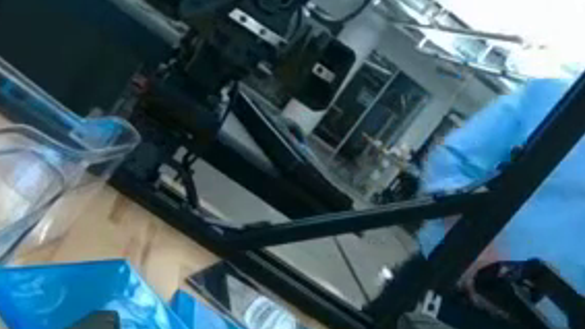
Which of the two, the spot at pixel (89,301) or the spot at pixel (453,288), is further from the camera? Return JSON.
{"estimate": "spot at pixel (453,288)"}

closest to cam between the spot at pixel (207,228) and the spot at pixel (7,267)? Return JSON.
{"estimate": "spot at pixel (7,267)"}

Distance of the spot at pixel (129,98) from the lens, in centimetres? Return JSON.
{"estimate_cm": 72.2}

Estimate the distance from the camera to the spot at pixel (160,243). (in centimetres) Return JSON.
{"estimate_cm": 58.8}

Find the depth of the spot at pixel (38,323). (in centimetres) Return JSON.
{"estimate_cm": 36.0}

